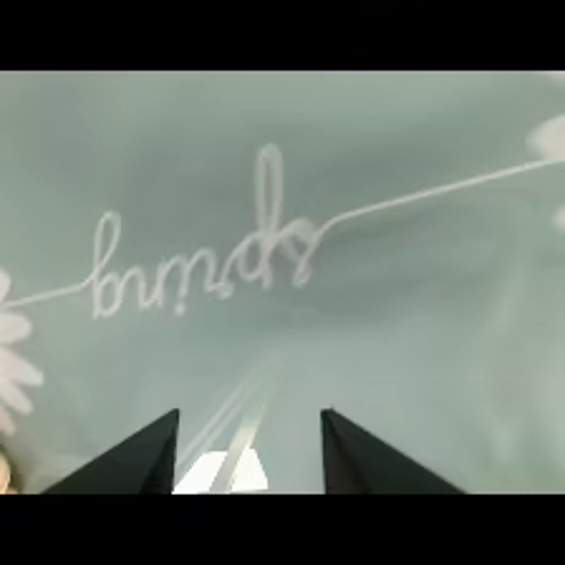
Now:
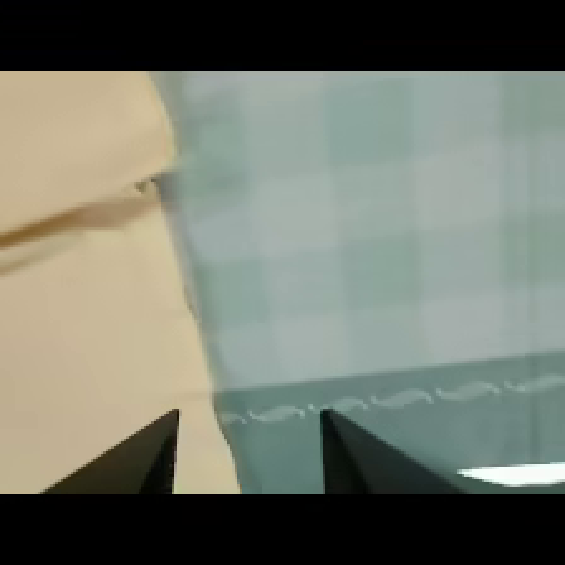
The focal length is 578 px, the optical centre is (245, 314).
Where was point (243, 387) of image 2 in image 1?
out of view
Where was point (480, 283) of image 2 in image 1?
out of view
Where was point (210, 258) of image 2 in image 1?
out of view
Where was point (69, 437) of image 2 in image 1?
out of view
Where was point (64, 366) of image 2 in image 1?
out of view
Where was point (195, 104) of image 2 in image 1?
out of view
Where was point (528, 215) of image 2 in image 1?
out of view
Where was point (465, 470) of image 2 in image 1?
out of view
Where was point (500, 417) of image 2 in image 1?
out of view
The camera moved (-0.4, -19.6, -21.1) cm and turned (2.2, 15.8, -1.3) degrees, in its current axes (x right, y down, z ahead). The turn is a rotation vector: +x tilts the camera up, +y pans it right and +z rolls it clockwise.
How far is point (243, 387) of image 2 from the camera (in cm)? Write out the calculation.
In image 1: out of view, so can't triangulate
Depth ~ 35.2 cm
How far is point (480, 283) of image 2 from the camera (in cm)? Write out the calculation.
In image 1: out of view, so can't triangulate
Depth ~ 31.5 cm
